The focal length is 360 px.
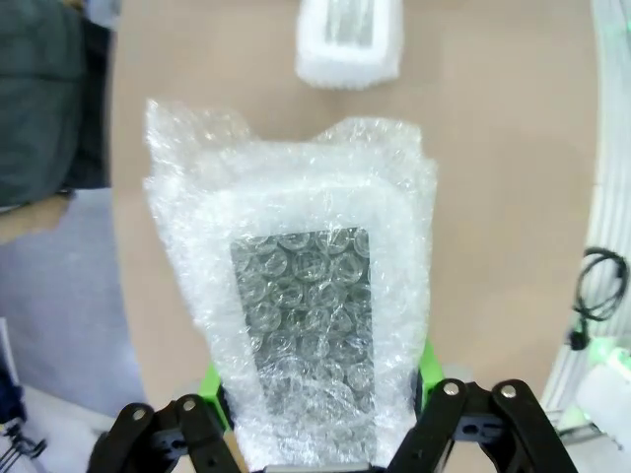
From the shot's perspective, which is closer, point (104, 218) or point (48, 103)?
point (48, 103)

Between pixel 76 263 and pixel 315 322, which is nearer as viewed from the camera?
pixel 315 322

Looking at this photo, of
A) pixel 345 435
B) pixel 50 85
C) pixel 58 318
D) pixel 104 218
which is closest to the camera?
pixel 345 435

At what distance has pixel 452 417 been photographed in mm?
84

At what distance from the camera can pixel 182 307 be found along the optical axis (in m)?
0.424

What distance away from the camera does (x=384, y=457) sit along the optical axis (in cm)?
12.2

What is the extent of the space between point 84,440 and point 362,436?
2.765m

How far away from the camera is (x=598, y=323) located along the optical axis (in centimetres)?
52.9

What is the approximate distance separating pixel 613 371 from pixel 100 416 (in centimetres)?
244.9

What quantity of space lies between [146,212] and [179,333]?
162mm

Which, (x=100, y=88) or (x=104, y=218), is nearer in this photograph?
(x=100, y=88)

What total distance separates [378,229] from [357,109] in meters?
0.287

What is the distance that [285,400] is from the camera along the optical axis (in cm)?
11.1

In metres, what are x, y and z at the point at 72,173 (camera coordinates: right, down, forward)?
(-0.412, -0.114, 0.494)

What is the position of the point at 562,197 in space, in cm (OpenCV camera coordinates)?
(29.1, -5.3, 35.6)

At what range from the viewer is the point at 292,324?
103 millimetres

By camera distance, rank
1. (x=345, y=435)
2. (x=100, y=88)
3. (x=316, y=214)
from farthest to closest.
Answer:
1. (x=100, y=88)
2. (x=345, y=435)
3. (x=316, y=214)

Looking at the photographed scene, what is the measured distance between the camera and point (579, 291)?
506mm

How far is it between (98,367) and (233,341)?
2040 mm

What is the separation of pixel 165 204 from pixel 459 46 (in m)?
0.357

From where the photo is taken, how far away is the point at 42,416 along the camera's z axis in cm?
188.2

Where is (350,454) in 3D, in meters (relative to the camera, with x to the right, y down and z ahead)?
(0.012, 0.082, 0.121)

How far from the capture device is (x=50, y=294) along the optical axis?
1537mm
